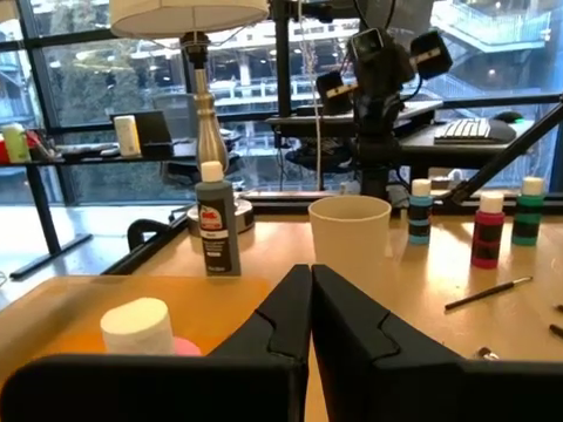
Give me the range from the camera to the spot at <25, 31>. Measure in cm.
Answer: 320.2 cm
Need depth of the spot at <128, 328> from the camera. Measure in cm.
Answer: 14.6 cm
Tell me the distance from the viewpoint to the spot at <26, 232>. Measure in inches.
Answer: 132.1 in
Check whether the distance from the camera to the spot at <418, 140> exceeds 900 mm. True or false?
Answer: true
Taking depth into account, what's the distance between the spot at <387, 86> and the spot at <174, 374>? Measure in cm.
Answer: 55.9 cm
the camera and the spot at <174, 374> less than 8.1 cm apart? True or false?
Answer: true
